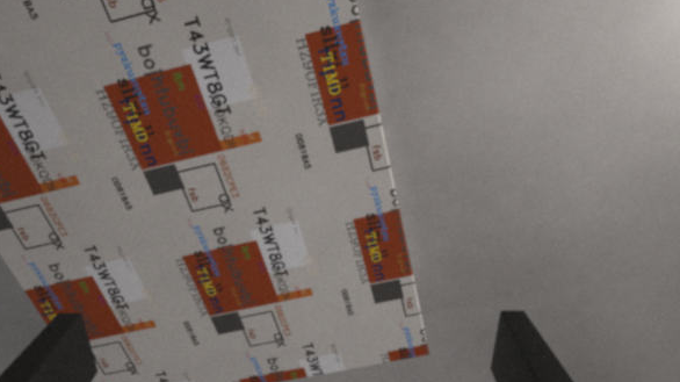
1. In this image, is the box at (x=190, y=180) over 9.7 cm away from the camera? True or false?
True
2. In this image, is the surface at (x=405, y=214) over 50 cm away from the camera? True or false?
False
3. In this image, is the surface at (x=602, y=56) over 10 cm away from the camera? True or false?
True
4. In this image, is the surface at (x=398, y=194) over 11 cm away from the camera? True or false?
True
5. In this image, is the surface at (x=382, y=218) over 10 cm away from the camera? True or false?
True
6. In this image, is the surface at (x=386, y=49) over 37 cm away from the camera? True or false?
False
